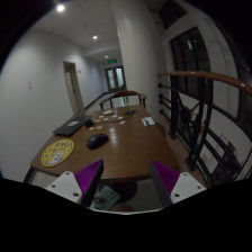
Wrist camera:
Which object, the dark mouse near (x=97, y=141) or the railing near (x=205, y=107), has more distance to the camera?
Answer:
Comparing the railing near (x=205, y=107) and the dark mouse near (x=97, y=141), the more distant object is the railing.
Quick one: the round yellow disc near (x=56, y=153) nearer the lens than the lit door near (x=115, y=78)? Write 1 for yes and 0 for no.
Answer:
1
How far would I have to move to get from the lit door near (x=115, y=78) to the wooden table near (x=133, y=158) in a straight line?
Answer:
Between the lit door near (x=115, y=78) and the wooden table near (x=133, y=158), the distance is 7.11 meters.
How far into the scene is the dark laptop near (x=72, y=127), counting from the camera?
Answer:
From the lens, the dark laptop near (x=72, y=127) is about 0.61 meters away.
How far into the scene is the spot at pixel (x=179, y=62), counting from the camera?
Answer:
The camera sees the spot at pixel (x=179, y=62) at a depth of 3.96 meters.
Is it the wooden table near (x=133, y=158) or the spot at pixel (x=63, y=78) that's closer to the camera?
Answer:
Looking at the wooden table near (x=133, y=158) and the spot at pixel (x=63, y=78), what sits nearer the lens is the wooden table near (x=133, y=158).
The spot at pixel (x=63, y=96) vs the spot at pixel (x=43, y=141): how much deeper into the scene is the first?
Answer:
Relative to the camera, the spot at pixel (x=63, y=96) is deeper than the spot at pixel (x=43, y=141) by 0.86 meters.
